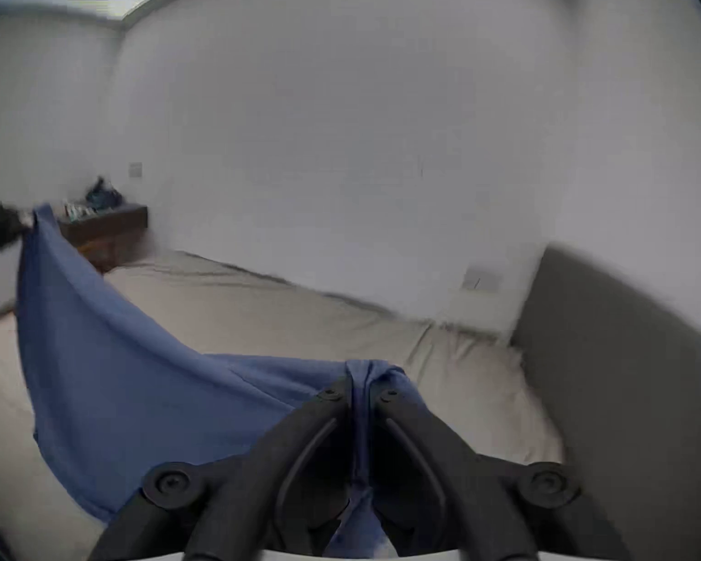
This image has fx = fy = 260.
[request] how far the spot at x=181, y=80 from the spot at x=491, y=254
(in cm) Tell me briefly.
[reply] Close to 194.8 centimeters.
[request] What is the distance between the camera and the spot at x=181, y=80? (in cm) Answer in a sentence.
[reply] Its depth is about 101.1 centimeters.
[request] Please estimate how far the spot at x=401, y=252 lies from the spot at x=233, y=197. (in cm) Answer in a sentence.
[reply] I get 87.5 centimeters.
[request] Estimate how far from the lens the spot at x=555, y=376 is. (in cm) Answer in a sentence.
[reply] It's about 66.6 centimeters away.
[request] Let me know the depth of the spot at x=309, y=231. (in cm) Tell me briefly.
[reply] 116.6 centimeters from the camera.
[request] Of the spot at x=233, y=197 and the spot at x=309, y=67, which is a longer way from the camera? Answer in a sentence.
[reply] The more distant is the spot at x=233, y=197.
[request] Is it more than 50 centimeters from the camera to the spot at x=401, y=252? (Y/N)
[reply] Y.
